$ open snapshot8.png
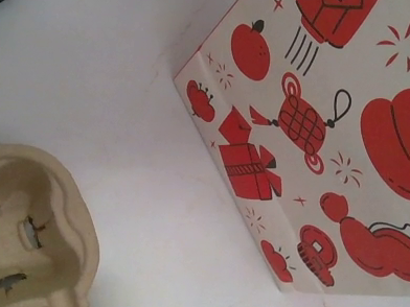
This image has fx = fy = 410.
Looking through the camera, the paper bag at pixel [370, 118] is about 8.2 in away.
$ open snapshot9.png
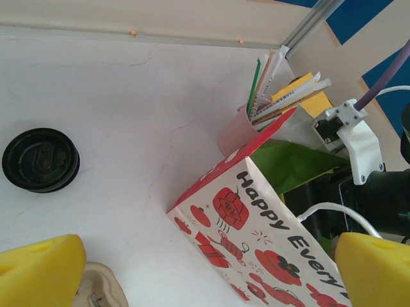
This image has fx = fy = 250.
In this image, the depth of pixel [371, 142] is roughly 9.4 in.
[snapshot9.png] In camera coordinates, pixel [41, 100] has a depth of 16.7 in.
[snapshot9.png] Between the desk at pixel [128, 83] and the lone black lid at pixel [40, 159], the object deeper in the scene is the desk.
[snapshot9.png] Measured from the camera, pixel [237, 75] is 26.4 in away.
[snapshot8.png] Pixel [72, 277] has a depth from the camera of 9.3 in.
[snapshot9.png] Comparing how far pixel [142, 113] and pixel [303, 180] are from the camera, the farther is pixel [142, 113].
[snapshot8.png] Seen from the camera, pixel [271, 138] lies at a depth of 11.1 in.
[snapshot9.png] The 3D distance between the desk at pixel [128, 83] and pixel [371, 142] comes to 17.3 in.
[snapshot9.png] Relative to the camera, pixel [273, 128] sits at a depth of 10.4 in.
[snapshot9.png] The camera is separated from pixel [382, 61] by 25.7 in.
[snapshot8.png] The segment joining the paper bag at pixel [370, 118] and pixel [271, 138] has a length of 3.3 in.
